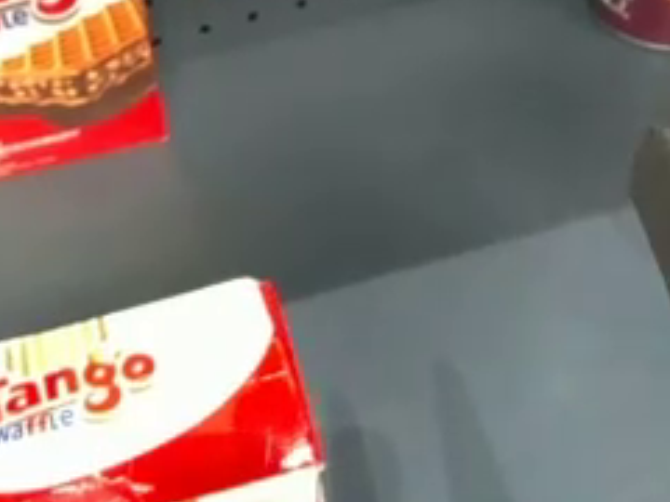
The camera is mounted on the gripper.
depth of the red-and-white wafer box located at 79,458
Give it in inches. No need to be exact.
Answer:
Depth: 7 inches.
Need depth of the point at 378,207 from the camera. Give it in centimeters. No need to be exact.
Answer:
It's 40 centimeters away.
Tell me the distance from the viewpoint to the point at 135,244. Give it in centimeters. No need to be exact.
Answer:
Depth: 38 centimeters.
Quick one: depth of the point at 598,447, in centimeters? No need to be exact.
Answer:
The depth is 34 centimeters.
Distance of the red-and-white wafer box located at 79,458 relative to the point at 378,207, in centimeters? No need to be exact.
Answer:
Close to 24 centimeters.
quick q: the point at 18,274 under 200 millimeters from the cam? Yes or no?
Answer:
No.
